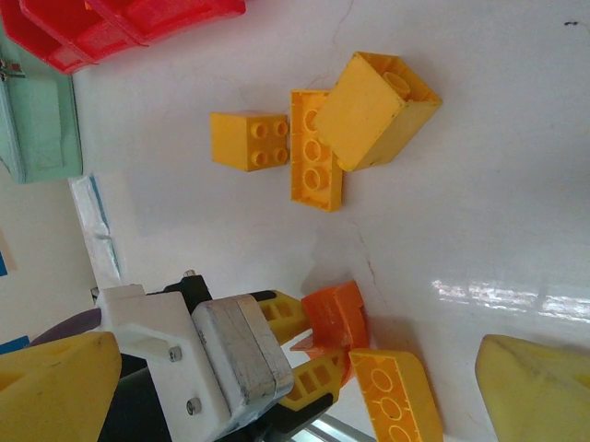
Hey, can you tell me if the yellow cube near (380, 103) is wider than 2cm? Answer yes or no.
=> yes
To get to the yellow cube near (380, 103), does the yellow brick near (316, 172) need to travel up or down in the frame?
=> up
